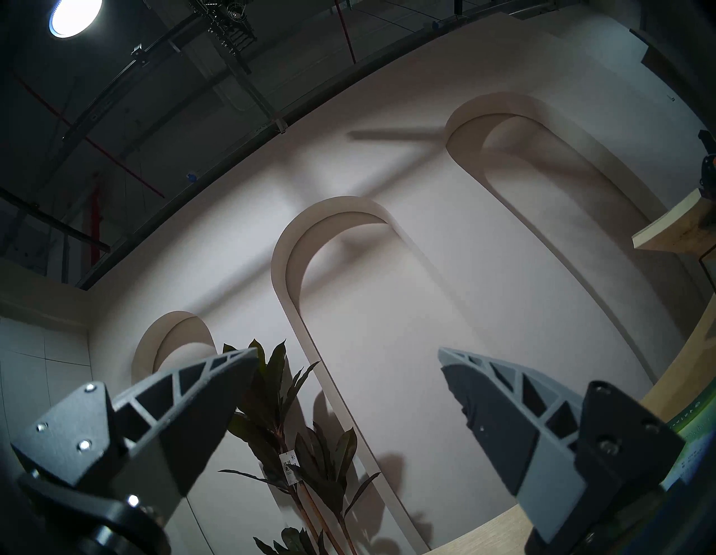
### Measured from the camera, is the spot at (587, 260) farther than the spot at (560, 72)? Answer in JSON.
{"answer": false}

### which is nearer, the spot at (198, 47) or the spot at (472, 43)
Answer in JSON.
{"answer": "spot at (472, 43)"}

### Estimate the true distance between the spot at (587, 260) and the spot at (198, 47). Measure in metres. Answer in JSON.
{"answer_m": 4.23}

